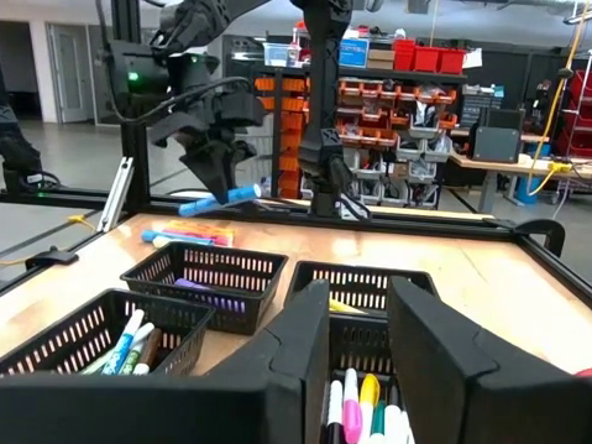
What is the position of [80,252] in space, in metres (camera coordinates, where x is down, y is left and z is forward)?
(0.045, 0.310, 0.593)

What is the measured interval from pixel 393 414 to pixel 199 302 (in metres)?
0.210

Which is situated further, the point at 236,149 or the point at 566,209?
the point at 566,209

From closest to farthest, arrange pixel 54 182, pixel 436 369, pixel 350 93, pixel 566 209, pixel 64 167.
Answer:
pixel 436 369
pixel 54 182
pixel 350 93
pixel 64 167
pixel 566 209

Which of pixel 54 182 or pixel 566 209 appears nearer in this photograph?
pixel 54 182

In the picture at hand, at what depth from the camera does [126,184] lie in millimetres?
724

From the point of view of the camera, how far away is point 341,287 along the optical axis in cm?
46.9

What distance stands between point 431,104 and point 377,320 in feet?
6.327

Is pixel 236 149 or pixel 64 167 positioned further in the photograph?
pixel 64 167

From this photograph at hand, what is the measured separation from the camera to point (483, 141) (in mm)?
2017

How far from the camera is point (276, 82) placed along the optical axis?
241.5cm

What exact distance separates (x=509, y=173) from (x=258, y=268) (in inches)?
72.43

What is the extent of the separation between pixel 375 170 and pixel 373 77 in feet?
1.594

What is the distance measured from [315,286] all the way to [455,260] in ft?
1.931

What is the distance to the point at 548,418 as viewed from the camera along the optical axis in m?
0.041

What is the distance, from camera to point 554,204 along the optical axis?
348.6 cm

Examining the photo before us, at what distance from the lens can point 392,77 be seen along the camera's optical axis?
6.475 ft

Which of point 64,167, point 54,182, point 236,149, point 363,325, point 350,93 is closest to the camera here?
point 363,325

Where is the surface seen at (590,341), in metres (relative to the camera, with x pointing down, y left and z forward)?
(0.132, -0.325, 0.423)

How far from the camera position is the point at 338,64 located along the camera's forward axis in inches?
26.90

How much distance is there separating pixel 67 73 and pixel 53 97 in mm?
299

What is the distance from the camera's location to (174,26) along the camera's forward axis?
19.72 inches

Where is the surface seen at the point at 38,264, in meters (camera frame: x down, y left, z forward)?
(0.056, 0.344, 0.552)
